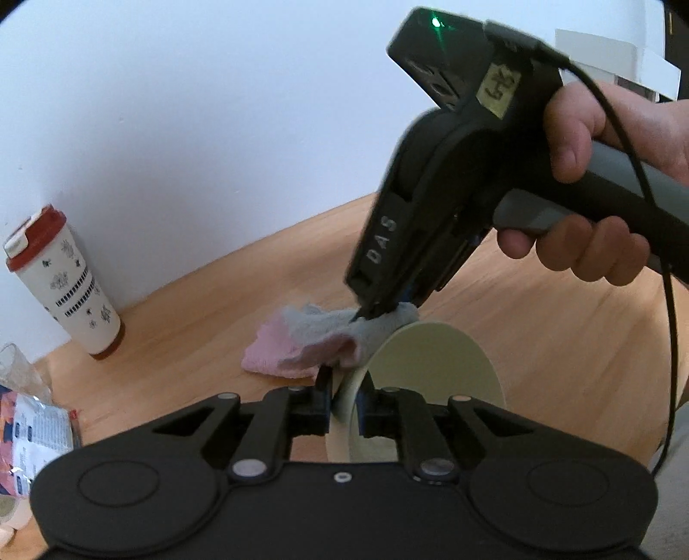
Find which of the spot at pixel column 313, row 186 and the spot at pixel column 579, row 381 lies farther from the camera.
the spot at pixel column 313, row 186

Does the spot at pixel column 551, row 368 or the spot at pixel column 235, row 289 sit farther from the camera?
the spot at pixel column 235, row 289

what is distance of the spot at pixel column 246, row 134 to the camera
approx. 32.3 cm

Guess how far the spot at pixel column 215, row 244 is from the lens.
approx. 39.2 cm

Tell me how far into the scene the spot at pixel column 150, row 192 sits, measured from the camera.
approx. 30.5 cm

